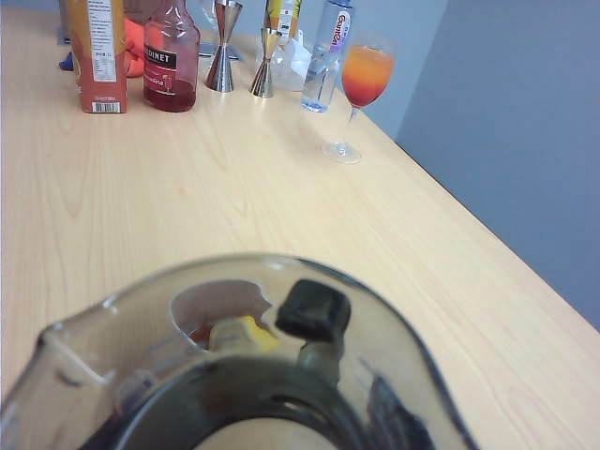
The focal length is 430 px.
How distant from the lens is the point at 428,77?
2284 mm

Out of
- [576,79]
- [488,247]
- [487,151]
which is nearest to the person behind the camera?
[488,247]

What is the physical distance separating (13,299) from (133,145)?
309mm

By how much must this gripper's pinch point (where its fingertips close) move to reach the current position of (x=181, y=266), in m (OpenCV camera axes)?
(-0.122, 0.008, 0.355)

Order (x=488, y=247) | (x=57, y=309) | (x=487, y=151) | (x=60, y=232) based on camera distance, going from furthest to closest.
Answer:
(x=487, y=151), (x=488, y=247), (x=60, y=232), (x=57, y=309)

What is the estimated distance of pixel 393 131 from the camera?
253.5cm

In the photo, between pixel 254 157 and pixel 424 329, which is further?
pixel 254 157

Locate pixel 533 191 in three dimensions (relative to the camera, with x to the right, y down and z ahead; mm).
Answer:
(894, -125, 1676)

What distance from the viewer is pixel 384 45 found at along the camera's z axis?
681 millimetres

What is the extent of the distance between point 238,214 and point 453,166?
1.78 metres

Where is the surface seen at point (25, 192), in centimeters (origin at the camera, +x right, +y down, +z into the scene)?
(-32.5, -3.6, 49.8)

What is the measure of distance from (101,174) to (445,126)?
6.332ft

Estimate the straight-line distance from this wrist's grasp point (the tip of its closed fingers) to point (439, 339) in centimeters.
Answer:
40.5

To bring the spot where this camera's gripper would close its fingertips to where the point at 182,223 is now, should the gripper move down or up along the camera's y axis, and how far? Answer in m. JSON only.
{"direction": "up", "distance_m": 0.037}

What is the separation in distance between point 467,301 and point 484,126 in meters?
1.62

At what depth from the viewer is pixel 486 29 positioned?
1.91 metres

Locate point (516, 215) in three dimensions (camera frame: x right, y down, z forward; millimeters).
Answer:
(863, -35, 1755)

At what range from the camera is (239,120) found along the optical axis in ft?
2.56

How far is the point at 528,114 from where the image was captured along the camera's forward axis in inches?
66.99

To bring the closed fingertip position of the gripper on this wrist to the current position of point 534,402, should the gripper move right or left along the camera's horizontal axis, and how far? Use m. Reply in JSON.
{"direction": "right", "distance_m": 0.235}

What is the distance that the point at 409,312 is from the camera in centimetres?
48.4

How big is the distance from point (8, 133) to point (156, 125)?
0.659 ft

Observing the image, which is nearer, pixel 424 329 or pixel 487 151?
pixel 424 329

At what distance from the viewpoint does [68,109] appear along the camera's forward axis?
673 mm

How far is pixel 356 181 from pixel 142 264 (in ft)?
1.22

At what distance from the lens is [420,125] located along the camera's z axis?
2.36m

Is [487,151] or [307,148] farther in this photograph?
[487,151]
